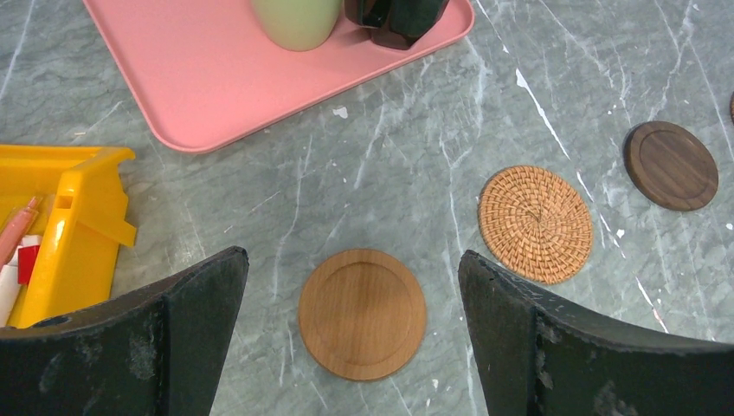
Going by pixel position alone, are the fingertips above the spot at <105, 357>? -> Yes.
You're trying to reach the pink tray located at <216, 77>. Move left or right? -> Left, that's it.
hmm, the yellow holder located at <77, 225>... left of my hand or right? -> For the yellow holder located at <77, 225>, it's left.
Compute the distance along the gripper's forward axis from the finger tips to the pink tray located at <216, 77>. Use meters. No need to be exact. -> Something like 0.20 meters.
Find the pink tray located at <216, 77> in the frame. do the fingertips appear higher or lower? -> In the frame, the fingertips appear lower than the pink tray located at <216, 77>.
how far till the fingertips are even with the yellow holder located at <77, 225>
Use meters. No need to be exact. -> 0.03 meters.
